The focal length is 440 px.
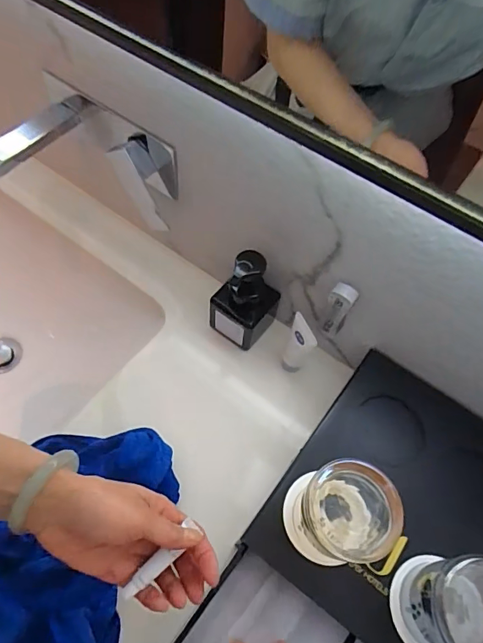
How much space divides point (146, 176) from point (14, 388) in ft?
1.379

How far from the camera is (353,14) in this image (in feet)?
1.901

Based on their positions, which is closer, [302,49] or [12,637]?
[12,637]

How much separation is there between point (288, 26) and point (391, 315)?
429 millimetres

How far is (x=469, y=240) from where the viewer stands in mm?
355

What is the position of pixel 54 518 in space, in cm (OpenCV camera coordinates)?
(-13.5, 14.3, 31.1)

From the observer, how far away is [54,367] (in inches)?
28.18

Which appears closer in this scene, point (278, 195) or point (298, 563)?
point (298, 563)

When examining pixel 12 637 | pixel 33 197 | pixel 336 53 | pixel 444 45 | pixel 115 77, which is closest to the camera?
pixel 12 637

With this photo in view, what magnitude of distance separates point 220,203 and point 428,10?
338 mm

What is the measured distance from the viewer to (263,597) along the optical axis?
16.37 inches

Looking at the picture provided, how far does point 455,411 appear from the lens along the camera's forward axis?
1.575 ft

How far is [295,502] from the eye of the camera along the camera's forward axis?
1.387 feet

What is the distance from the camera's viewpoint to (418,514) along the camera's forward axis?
455 millimetres

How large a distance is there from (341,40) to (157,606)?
2.319 ft

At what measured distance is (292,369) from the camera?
1.861 feet

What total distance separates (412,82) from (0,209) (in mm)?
651

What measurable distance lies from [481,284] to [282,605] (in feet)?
1.154

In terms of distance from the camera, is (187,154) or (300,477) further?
(187,154)

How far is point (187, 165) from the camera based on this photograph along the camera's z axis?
1.705 ft

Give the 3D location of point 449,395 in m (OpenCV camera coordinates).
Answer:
(0.232, 0.084, 0.486)

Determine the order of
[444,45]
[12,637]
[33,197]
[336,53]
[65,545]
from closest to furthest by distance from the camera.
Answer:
[65,545]
[12,637]
[444,45]
[336,53]
[33,197]

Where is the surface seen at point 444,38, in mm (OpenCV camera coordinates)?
(258, -358, 569)
